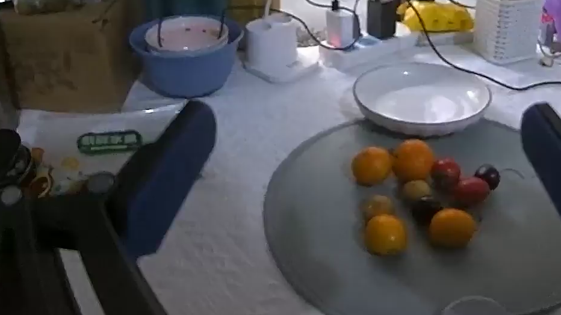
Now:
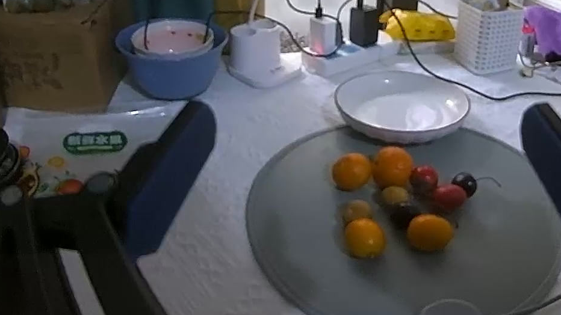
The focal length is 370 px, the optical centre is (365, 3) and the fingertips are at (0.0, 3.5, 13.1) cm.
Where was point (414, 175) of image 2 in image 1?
[435, 168]
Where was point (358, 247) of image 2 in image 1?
[379, 243]
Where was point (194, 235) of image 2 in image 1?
[210, 234]
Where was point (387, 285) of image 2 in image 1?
[409, 282]
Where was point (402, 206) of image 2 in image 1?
[424, 200]
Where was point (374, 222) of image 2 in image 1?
[396, 218]
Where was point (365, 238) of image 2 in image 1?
[386, 235]
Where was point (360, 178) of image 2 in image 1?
[380, 172]
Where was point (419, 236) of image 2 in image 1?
[441, 231]
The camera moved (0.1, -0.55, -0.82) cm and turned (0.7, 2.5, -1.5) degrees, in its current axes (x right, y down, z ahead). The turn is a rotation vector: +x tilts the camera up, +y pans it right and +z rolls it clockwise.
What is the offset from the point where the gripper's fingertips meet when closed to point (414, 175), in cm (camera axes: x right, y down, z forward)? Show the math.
In image 1: (435, 168)
Lens distortion: too large to triangulate
Depth by eye ≈ 33.0 cm
Right of the camera ≈ 4.8 cm
Down from the camera ≈ 16.8 cm
From the fingertips = (right, down, depth) − fingertips = (4.8, 16.8, 33.0) − (0.0, 3.5, 13.1) = (4.8, 13.3, 19.9) cm
Between the fingers? no
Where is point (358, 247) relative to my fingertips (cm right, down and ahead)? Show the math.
In image 1: (379, 243)
Lens distortion: too large to triangulate
Depth by eye ≈ 24.2 cm
Right of the camera ≈ -0.5 cm
Down from the camera ≈ 19.0 cm
From the fingertips = (right, down, depth) − fingertips = (-0.5, 19.0, 24.2) − (0.0, 3.5, 13.1) = (-0.5, 15.5, 11.1) cm
Between the fingers? no
